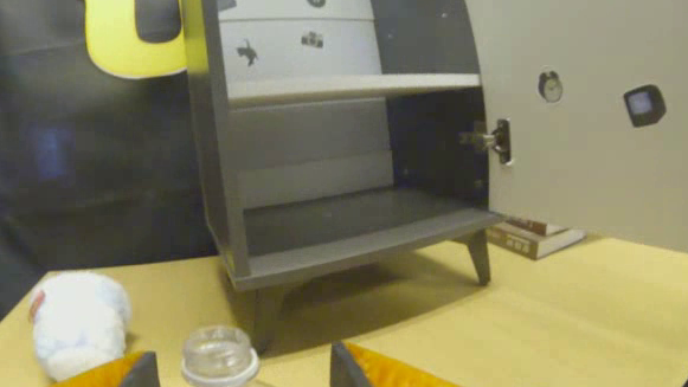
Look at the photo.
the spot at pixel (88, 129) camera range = 646 millimeters
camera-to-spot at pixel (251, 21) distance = 608 millimeters
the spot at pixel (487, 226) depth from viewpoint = 497 millimeters
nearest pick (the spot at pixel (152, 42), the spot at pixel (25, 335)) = the spot at pixel (25, 335)
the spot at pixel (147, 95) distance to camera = 694 millimeters
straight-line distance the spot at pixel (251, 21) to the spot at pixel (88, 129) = 428 millimeters
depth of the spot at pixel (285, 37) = 641 millimeters
